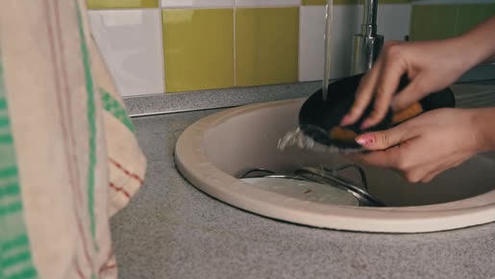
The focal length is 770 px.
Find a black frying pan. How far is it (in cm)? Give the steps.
Location: (341, 105)
Edges: (299, 118), (453, 95)
Size in pixels = √((453 − 299)² + (118 − 95)²) = 156 px
Real size ≈ 21.0 cm
Distance from the camera = focal length × real size ÷ size in pixels = 770 × 21.0 ÷ 156 = 103.7 cm
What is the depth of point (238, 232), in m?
0.781
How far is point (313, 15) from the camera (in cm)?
123.4
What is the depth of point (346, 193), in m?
1.056
